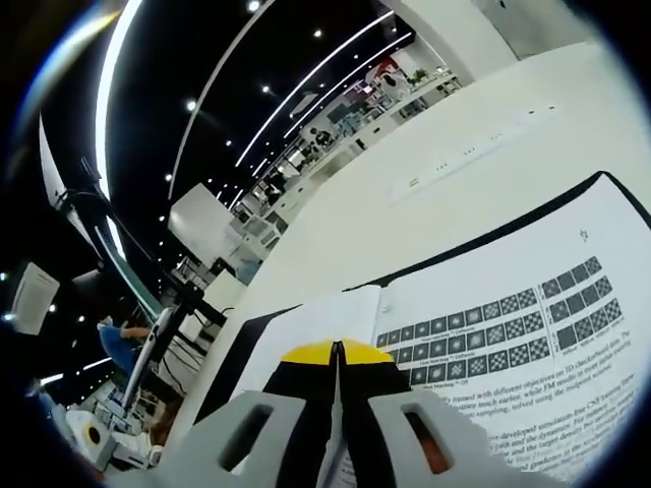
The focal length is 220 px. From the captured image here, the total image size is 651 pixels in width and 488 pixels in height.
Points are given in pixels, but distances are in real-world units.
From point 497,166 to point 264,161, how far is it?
225.75 inches

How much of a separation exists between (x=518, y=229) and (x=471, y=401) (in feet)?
0.37

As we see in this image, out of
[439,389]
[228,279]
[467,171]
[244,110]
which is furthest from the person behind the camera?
[244,110]

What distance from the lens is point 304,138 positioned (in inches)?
199.62

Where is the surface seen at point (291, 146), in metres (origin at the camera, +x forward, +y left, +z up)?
(5.056, 1.094, 2.638)

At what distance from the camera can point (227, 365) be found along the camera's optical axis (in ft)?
0.94

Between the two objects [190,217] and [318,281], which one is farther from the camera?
[190,217]

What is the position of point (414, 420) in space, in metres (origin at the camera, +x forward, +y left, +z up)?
(0.048, -0.025, -0.054)

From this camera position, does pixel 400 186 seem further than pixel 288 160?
No

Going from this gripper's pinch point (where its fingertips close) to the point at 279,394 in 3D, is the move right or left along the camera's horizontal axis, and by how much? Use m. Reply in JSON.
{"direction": "left", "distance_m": 0.023}

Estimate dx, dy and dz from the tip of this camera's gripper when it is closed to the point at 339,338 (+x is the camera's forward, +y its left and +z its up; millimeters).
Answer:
(36, 0, -9)

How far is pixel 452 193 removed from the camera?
0.20m

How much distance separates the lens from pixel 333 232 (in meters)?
0.38

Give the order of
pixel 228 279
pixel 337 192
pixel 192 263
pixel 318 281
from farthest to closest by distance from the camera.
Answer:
pixel 192 263, pixel 228 279, pixel 337 192, pixel 318 281

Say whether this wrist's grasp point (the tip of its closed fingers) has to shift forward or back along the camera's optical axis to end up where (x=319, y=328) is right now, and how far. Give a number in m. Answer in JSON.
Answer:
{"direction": "forward", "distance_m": 0.064}

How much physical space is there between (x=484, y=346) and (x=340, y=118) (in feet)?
18.99

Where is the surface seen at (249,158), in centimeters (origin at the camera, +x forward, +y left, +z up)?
(491.9, 217.4, 234.9)

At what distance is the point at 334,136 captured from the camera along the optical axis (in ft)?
16.31

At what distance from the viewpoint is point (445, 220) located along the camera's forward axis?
0.18 m

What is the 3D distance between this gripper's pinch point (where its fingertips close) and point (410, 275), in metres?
0.07

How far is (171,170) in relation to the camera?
2907 millimetres

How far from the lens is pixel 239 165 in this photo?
16.005 ft

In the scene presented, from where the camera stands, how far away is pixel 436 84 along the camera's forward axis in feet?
4.82

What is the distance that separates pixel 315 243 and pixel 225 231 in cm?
419.3

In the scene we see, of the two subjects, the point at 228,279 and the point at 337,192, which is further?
the point at 228,279

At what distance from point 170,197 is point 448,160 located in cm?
490.3

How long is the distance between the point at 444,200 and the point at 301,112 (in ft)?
20.39
